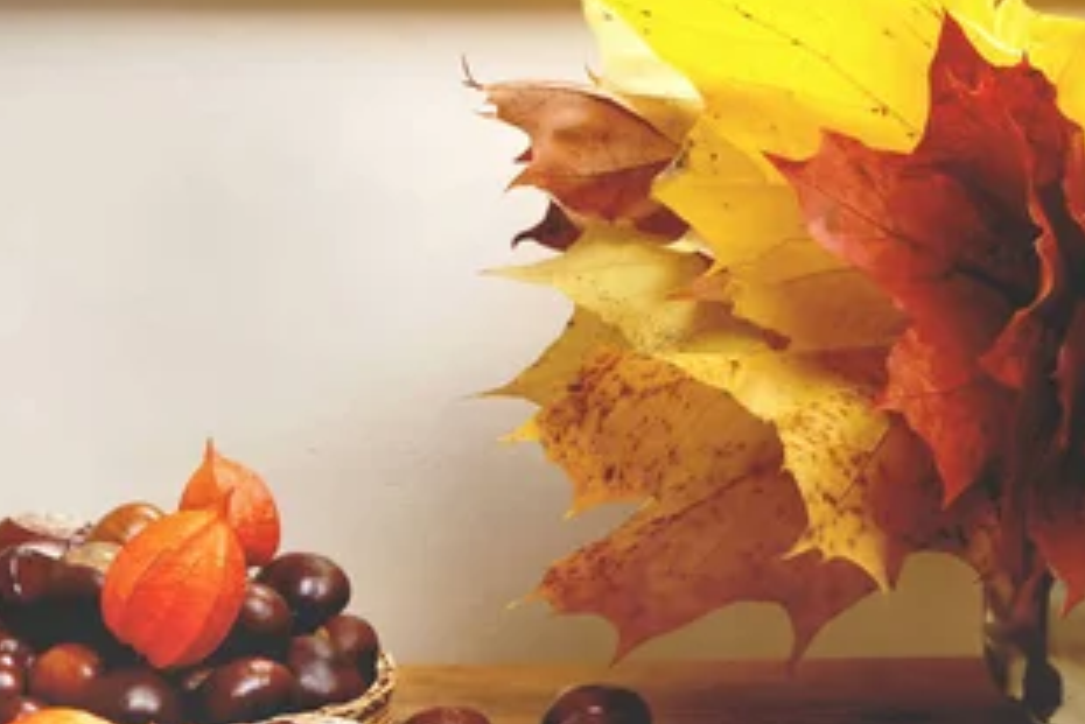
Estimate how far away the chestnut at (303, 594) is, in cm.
105.8
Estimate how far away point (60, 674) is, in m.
0.97
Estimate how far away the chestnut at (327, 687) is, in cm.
101.5
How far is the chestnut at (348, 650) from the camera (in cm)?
104.6
